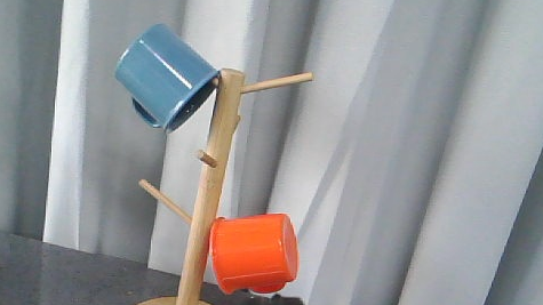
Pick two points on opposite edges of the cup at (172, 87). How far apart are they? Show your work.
Real span: about 7.8 cm
Endpoints: (127, 48), (197, 109)
Span in pixels = sqrt((197 - 127)^2 + (109 - 48)^2) = 93 px
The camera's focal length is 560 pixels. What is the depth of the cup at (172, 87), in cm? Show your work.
Depth = focal length * real span / span in pixels = 560 * 7.8 / 93 = 47.0 cm
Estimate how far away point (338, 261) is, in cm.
67.4
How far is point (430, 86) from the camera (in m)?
0.61
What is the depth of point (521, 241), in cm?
65.0
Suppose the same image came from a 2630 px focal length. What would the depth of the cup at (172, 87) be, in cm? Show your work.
Depth = focal length * real span / span in pixels = 2630 * 7.8 / 93 = 220.6 cm
